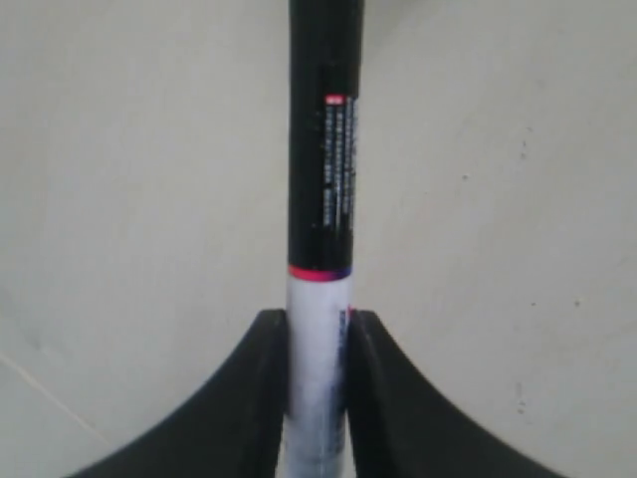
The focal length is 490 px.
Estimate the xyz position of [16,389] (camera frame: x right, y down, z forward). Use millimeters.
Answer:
(-238, 137, 392)

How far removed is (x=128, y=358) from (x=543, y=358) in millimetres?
248

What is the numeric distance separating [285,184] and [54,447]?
33.5 centimetres

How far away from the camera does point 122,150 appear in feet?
0.864

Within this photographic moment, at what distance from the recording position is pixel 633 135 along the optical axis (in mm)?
172

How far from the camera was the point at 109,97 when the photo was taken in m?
0.255

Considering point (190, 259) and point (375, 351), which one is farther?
point (190, 259)

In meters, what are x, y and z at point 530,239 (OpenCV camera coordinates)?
(0.086, 0.009, 0.198)

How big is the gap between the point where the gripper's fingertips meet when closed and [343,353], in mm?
18

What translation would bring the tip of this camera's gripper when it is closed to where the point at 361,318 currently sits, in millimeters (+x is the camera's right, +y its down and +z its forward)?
(9, -9, -9)

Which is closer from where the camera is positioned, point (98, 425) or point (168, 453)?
point (168, 453)

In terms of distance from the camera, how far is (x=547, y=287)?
0.662 feet

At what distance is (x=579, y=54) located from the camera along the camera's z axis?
17.1 cm

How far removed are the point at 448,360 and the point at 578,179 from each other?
3.99 inches

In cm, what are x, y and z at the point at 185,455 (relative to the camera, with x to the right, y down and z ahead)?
(-1.6, 3.0, 6.2)

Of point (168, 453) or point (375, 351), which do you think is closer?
point (168, 453)

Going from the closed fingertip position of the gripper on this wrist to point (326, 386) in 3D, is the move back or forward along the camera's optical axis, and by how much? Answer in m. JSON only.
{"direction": "back", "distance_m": 0.020}

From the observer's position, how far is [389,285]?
22.9 centimetres

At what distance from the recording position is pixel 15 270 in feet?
1.096

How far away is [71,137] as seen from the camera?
0.901ft

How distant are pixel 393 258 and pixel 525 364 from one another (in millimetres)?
74

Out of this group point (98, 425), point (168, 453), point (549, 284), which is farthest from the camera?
point (98, 425)

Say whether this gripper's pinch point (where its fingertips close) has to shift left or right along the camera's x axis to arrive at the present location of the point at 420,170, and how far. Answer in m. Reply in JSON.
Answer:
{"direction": "right", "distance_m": 0.042}

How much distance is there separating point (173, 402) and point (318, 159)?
0.285 m

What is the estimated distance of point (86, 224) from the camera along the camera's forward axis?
0.960ft

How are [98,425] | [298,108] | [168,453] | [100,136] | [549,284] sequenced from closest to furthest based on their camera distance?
[168,453]
[298,108]
[549,284]
[100,136]
[98,425]

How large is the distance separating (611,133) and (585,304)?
69mm
